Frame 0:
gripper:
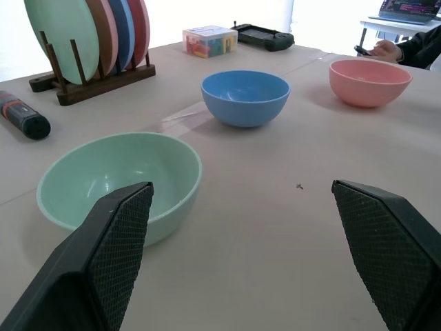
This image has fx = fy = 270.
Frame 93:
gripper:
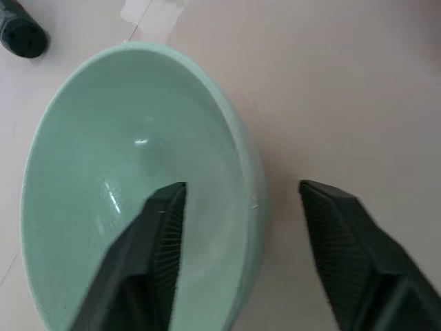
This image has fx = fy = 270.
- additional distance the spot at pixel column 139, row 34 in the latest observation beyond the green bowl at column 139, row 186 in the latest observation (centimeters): 3
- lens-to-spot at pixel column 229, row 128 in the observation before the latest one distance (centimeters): 40
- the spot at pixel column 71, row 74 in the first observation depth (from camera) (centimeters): 50
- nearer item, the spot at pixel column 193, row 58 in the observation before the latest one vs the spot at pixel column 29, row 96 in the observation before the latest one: spot at pixel column 29, row 96 in the observation before the latest one
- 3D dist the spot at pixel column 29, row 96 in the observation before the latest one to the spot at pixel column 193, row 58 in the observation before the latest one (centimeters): 39
